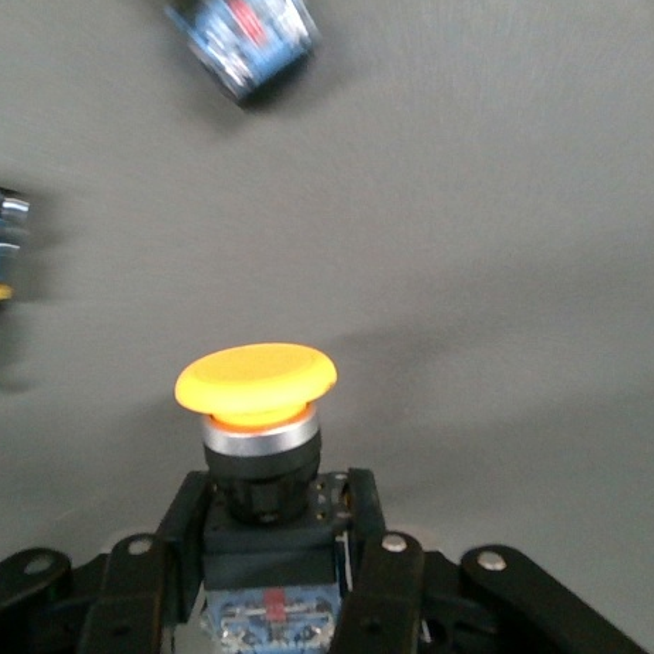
[request] Looking at the picture, what's the actual width of the yellow button at 251,388? (Unit: m) Round it.
[reply] Around 0.04 m
